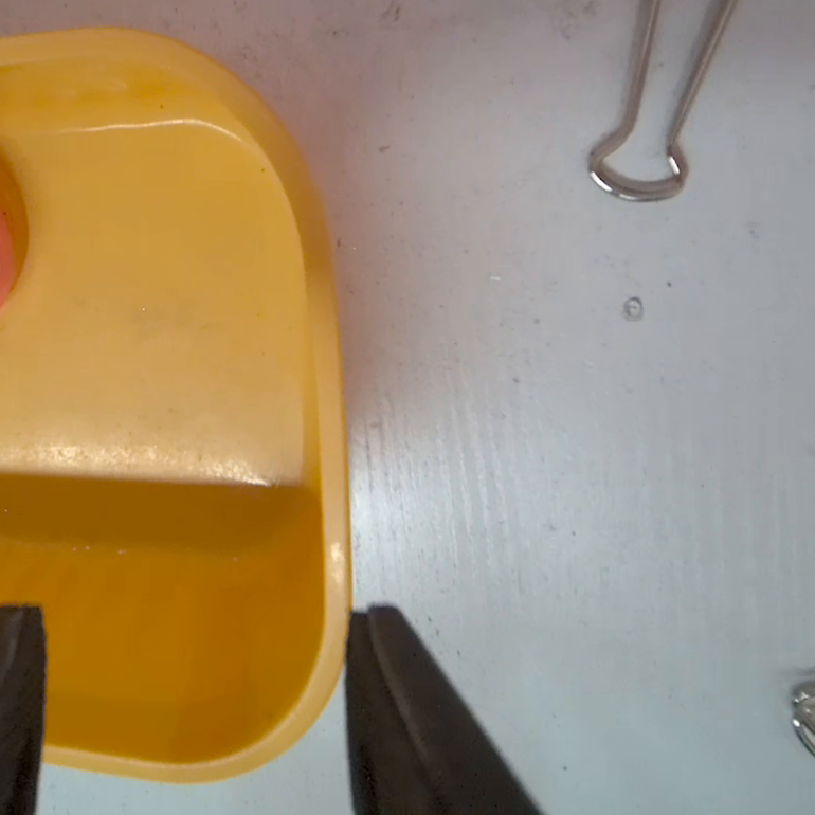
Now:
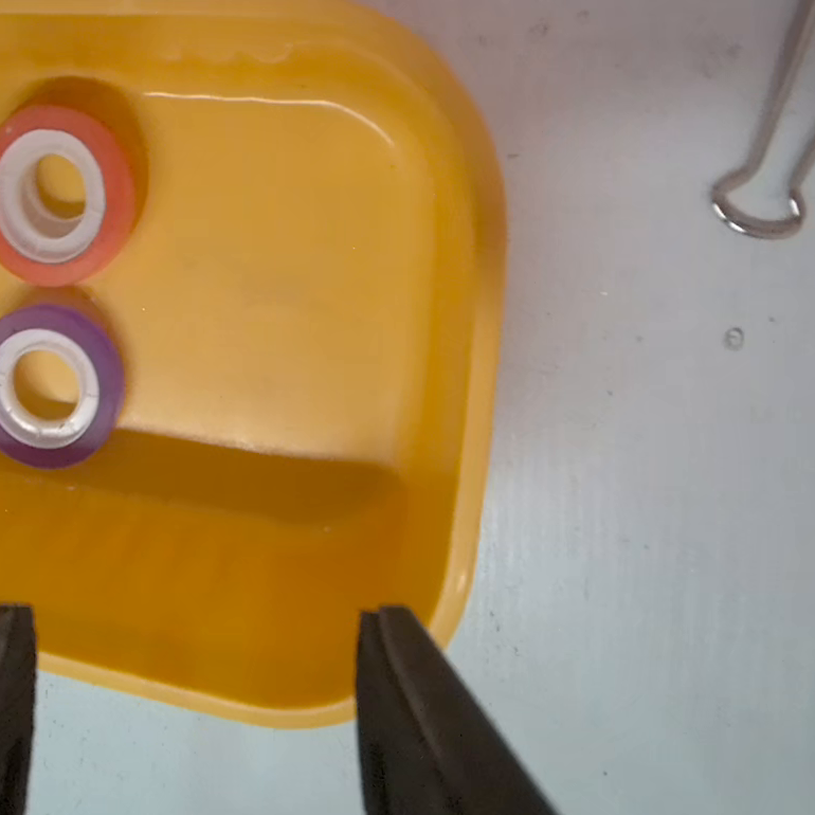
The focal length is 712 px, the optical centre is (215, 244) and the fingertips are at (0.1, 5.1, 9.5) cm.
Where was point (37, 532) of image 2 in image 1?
out of view
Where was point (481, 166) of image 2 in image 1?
[300, 181]
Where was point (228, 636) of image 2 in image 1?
[155, 686]
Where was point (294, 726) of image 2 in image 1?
[218, 777]
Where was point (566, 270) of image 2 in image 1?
[453, 258]
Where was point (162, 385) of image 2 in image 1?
[71, 428]
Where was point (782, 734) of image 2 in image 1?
[736, 709]
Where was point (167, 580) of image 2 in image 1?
[95, 631]
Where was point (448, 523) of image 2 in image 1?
[322, 539]
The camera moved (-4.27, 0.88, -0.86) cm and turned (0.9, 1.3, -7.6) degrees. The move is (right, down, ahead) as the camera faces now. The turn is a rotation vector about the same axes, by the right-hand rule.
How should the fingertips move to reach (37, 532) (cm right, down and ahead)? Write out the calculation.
Same point in image 1: out of view, so can't triangulate
Depth by eye ≈ 24.0 cm
Right of the camera ≈ -6.0 cm
Down from the camera ≈ 9.1 cm
Offset = (right, down, depth) - fingertips = (-6.0, 9.1, 24.0) - (0.1, 5.1, 9.5) = (-6.1, 4.0, 14.5) cm
Would closing now pinch that exact spot? no
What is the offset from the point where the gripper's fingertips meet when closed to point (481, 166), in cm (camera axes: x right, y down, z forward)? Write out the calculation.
Same point in image 1: (300, 181)
Lens distortion: small
Corrected for the turn = (300, 181) rotated by (-0.9, -1.3, 7.6) degrees = (290, 203)
Disparity in x = 290 - 481 = -191 px
Pixels from centre = 290 - 215 = 75 px
Depth = (focal length · move right - pixels from centre · move ahead) / disparity = (712 · (-4.27) - 75 · (-0.86)) / (-191) = (-3040.24 - (-64.5)) / (-191) = -2975.74 / (-191) = 15.6 cm
Right of the camera = (x - centre x) · depth / focal length = (481 - 215) · 15.6 / 712 = 5.8 cm
Down from the camera = (y - centre y) · depth / focal length = (166 - 244) · 15.6 / 712 = -1.7 cm
Offset = (right, down, depth) - fingertips = (5.8, -1.7, 15.6) - (0.1, 5.1, 9.5) = (5.7, -6.8, 6.1) cm
Would closing now pinch that exact spot? no
